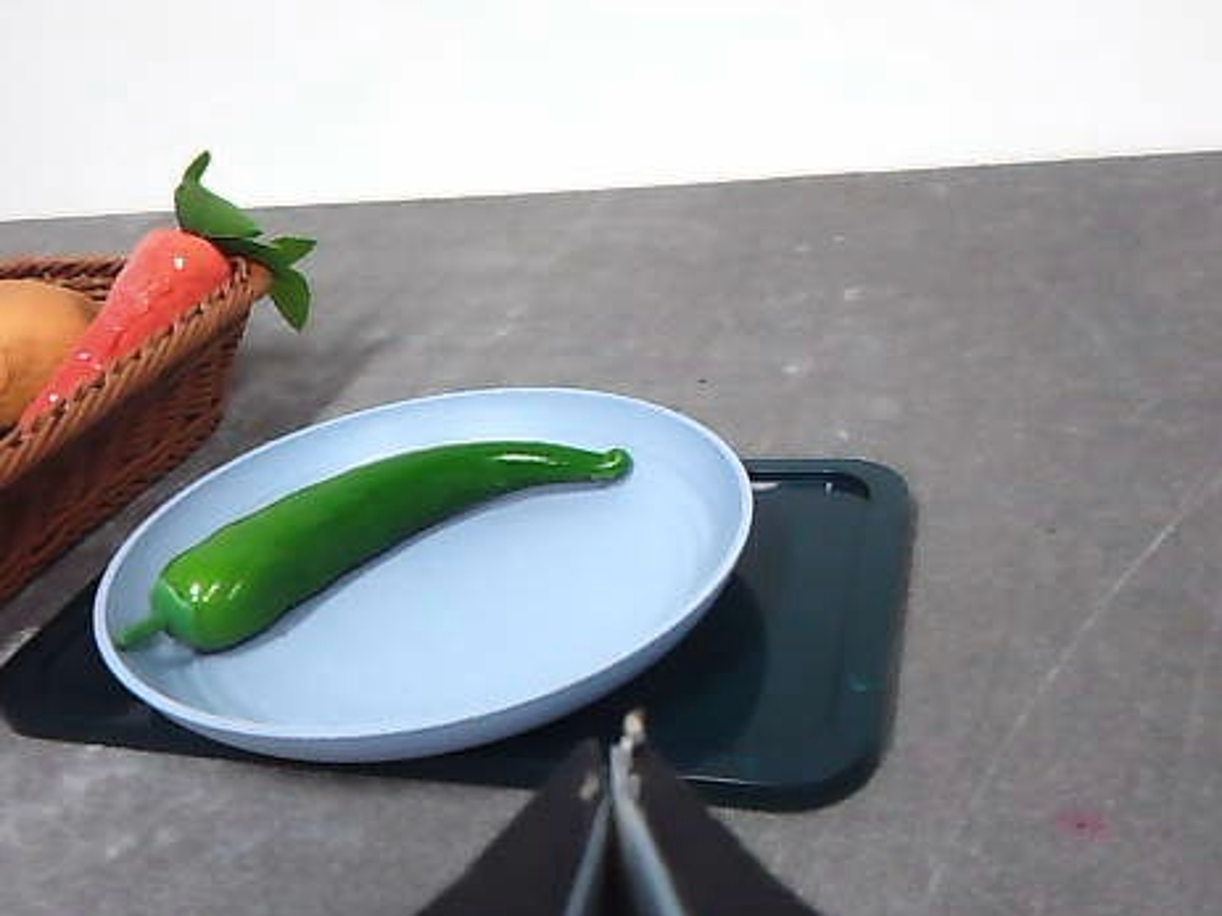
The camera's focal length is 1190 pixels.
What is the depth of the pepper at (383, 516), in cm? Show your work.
Real span ~ 15.0 cm
Edges: (127, 628), (550, 444)
Span in pixels = sqrt((550 - 127)**2 + (628 - 444)**2) = 461 px
Depth = focal length * real span / span in pixels = 1190 * 15.0 / 461 = 38.7 cm
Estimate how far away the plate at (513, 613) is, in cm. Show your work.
Real span ~ 18.8 cm
Edges: (101, 651), (749, 501)
Span in pixels = sqrt((749 - 101)**2 + (651 - 501)**2) = 665 px
Depth = focal length * real span / span in pixels = 1190 * 18.8 / 665 = 33.6 cm
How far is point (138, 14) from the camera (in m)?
0.740
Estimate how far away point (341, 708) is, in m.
0.331
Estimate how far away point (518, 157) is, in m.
0.738
